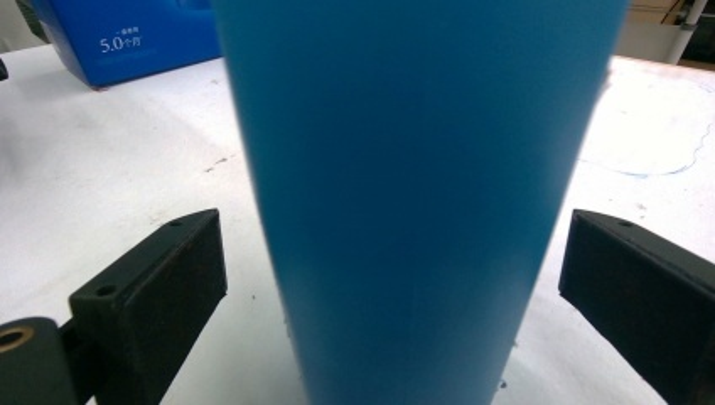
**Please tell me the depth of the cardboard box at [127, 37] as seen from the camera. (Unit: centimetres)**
30.7

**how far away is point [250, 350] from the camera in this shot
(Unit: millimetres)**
119

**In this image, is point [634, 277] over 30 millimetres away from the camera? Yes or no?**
yes

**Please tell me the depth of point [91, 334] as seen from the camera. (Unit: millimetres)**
58

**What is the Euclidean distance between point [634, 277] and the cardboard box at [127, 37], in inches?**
14.8

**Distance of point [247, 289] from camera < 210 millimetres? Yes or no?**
yes

